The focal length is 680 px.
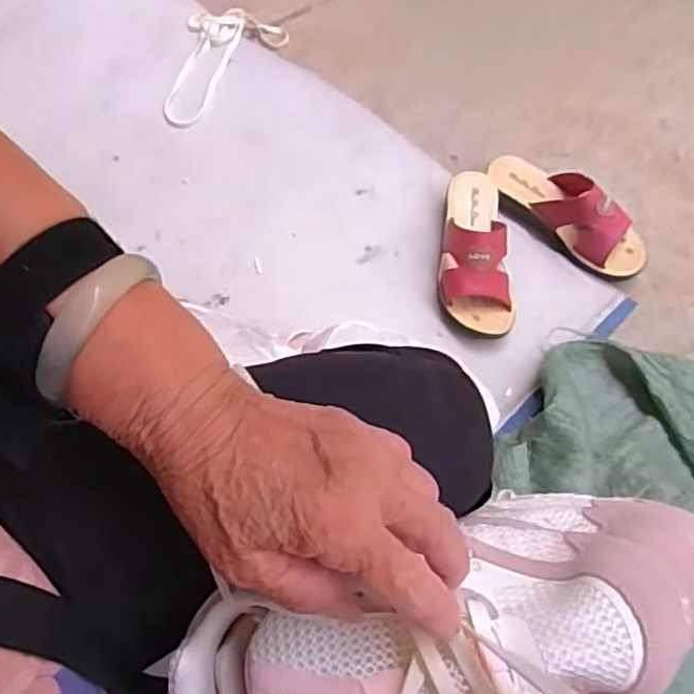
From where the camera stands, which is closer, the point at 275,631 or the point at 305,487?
the point at 305,487

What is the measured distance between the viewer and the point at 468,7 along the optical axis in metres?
1.086

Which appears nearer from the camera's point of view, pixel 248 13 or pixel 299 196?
pixel 299 196

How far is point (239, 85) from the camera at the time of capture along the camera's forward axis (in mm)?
1003

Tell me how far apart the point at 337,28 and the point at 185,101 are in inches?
10.35

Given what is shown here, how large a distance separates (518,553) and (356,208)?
2.191ft

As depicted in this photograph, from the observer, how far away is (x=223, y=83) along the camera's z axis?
1.004 m

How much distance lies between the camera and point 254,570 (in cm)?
23.6

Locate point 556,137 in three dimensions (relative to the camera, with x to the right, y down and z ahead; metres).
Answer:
(0.285, -0.287, 0.991)

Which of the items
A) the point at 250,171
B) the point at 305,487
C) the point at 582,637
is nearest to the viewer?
the point at 305,487

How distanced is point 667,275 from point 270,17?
69.5 cm

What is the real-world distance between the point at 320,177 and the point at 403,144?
11.9cm

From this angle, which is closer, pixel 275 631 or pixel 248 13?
pixel 275 631

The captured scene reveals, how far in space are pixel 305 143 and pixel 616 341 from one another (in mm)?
480

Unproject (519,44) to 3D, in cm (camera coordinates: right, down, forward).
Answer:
(24.4, -43.6, 104.6)

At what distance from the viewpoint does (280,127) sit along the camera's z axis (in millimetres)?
968

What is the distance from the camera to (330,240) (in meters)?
0.901

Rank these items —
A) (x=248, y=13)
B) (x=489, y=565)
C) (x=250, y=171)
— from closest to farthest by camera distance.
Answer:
(x=489, y=565), (x=250, y=171), (x=248, y=13)

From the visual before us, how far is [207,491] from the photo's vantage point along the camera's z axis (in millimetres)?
231

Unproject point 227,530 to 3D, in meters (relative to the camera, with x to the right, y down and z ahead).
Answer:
(-0.043, 0.065, 0.232)

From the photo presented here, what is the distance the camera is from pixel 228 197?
3.019 ft

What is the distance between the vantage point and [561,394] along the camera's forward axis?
2.527 feet

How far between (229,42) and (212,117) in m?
0.148
